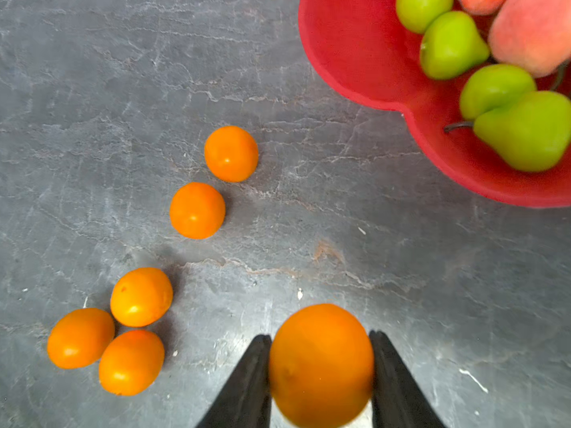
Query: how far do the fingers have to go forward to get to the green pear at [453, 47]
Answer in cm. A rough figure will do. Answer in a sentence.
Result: The forward distance from the fingertips along the approach axis to the green pear at [453, 47] is 9 cm.
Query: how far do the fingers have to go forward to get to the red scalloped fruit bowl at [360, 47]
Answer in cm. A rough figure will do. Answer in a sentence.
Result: The forward distance from the fingertips along the approach axis to the red scalloped fruit bowl at [360, 47] is 10 cm.
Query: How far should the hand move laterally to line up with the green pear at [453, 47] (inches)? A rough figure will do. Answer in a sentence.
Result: The arm's lateral step to align the jaws with the green pear at [453, 47] is 3 in to the right.
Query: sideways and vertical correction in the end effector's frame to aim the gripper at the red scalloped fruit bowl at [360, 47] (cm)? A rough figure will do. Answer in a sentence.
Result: Aligning the claw with the red scalloped fruit bowl at [360, 47] in the end effector's frame takes 2 cm to the right and 9 cm up.
